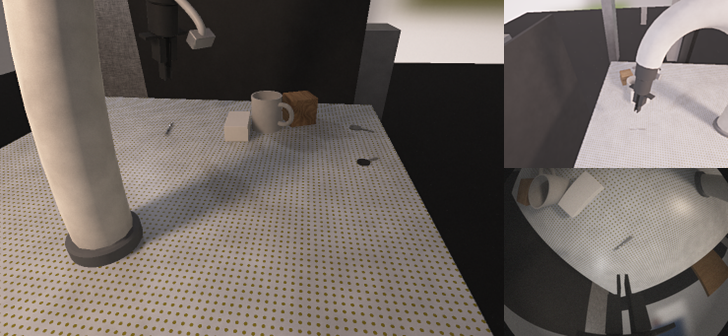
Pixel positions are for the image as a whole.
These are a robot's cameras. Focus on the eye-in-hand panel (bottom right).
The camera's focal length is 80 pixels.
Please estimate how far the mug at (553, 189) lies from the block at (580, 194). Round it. 5 cm.
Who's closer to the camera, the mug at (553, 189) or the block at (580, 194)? The mug.
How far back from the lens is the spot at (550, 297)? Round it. 34 cm.
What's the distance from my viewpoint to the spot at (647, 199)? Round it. 15 cm.
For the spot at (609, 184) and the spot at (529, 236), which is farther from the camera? The spot at (529, 236).
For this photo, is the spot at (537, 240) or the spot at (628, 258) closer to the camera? The spot at (628, 258).
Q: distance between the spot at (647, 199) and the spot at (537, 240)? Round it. 71 cm.
